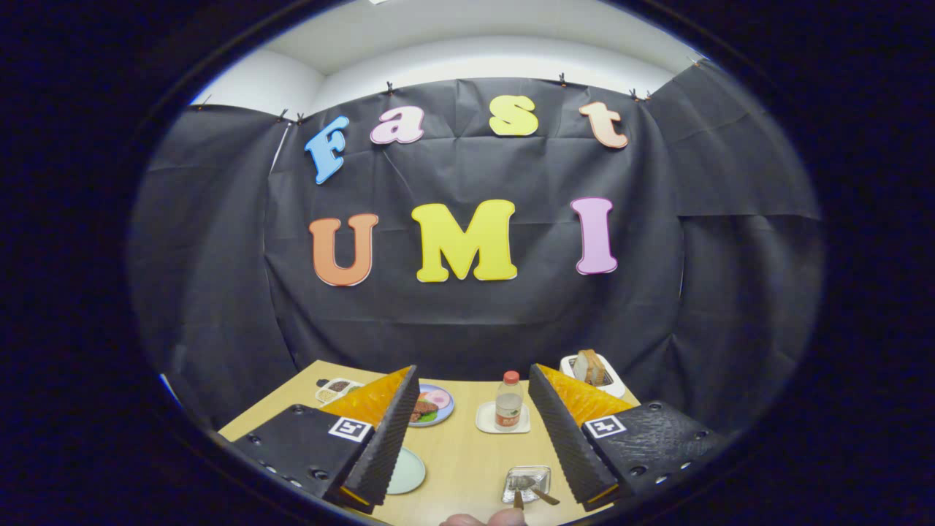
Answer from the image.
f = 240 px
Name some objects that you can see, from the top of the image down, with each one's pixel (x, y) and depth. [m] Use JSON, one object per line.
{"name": "colorful foam letter", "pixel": [513, 115], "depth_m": 0.724}
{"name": "colorful foam letter", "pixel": [601, 119], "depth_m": 0.680}
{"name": "colorful foam letter", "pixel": [401, 124], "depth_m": 0.752}
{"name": "colorful foam letter", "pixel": [321, 147], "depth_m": 0.761}
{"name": "colorful foam letter", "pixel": [323, 231], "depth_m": 0.791}
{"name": "colorful foam letter", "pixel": [486, 234], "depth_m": 0.767}
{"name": "colorful foam letter", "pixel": [597, 258], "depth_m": 0.734}
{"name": "brown object", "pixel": [588, 367], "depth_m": 0.449}
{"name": "white tray", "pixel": [616, 388], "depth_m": 0.357}
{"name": "clear plastic bottle", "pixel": [509, 397], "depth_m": 0.402}
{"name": "white tray", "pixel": [485, 415], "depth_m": 0.504}

